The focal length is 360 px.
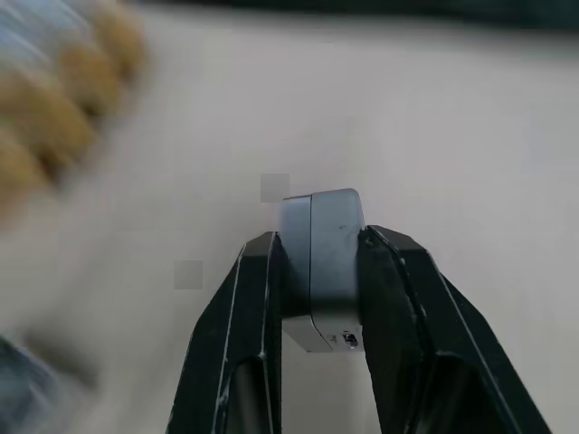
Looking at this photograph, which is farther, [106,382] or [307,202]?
[106,382]

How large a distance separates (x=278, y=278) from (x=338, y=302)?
0.61 inches

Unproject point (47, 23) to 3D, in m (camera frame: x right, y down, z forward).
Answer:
(-0.137, -0.108, 0.204)

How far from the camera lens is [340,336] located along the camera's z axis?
9.3cm

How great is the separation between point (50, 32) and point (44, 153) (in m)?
0.074

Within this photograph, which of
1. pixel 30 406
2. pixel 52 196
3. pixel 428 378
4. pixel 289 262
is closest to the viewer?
pixel 428 378

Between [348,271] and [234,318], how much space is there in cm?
3.2

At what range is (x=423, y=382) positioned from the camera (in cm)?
5.8

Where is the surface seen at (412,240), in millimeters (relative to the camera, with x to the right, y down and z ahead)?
(28, 6, 80)

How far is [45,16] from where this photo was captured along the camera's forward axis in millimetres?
205

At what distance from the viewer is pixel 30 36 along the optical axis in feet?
0.642

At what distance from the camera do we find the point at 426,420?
0.060m

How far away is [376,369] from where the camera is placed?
0.071 metres

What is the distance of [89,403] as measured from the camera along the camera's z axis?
120mm

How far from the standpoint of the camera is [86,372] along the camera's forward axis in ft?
0.414

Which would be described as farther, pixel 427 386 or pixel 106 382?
pixel 106 382

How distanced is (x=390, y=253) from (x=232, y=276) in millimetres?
33

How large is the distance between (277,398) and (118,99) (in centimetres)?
22.5

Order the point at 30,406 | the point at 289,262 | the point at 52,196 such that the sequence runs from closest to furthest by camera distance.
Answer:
the point at 289,262 → the point at 30,406 → the point at 52,196

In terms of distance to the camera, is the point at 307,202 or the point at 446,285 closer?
the point at 446,285

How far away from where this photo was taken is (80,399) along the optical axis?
121 millimetres

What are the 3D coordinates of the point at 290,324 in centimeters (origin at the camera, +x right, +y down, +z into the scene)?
(0.1, 2.7, 8.7)
